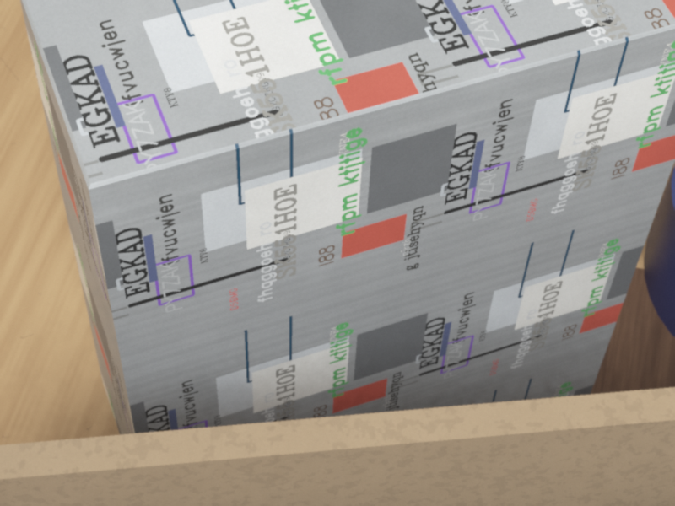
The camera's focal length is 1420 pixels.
1. distance camera the spot at pixel (381, 461)
A rough figure will do.
32 cm
2. farther from camera: the spot at pixel (417, 347) or the spot at pixel (315, 21)?
the spot at pixel (417, 347)
3. closer one? the spot at pixel (654, 446) / the spot at pixel (271, 316)
the spot at pixel (654, 446)
